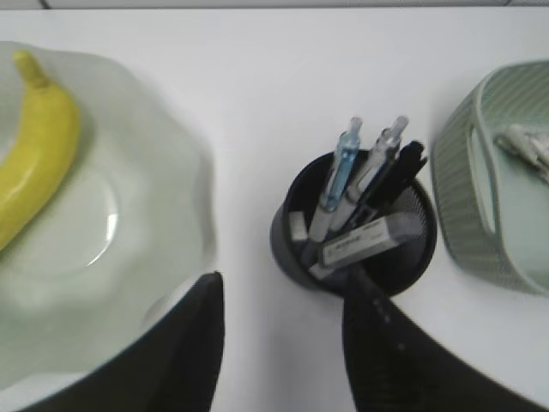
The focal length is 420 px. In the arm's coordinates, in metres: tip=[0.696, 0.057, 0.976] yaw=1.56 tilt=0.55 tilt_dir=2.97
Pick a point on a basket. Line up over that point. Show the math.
Basket: pixel (492, 201)
Going straight down, the gripper lands at: (253, 279)
Gap right in the image: about 0.131 m
Gap up in the image: about 0.047 m
Image right, in the arm's axes = (cos(yaw), sin(yaw)) = (cos(1.56), sin(1.56)) = (0.011, 1.000)
Image up, in the arm's axes = (-sin(yaw), cos(yaw)) = (-1.000, 0.011)
Move = gap right * image right + gap up * image up = 0.131 * (0.011, 1.000) + 0.047 * (-1.000, 0.011) = (-0.046, 0.132) m
Goal = tip + move = (0.696, 0.057) + (-0.046, 0.132) = (0.650, 0.189) m
Distance to move = sqrt((-0.046)^2 + 0.132^2) = 0.140 m
Lined up to begin with (within 0.02 m)? 0.140 >= 0.02, so no
